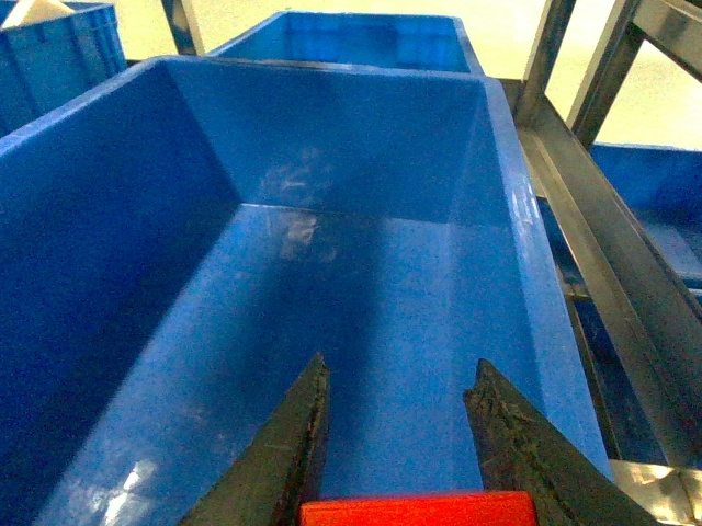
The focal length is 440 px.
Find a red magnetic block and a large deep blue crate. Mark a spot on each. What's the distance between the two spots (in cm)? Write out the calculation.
Red magnetic block: at (500, 509), depth ~ 7.3 cm
Large deep blue crate: at (381, 41), depth ~ 78.8 cm
Offset across the image ~ 46.3 cm
Depth offset = 78.8 - 7.3 = 71.5 cm
Total distance = sqrt(offset across the image**2 + depth offset**2) = sqrt(46.3**2 + 71.5**2) = 85.2 cm
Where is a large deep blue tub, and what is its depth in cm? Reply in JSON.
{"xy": [215, 221], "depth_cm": 52.0}
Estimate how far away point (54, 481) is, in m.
0.292
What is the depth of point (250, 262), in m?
0.470
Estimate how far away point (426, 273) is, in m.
0.462
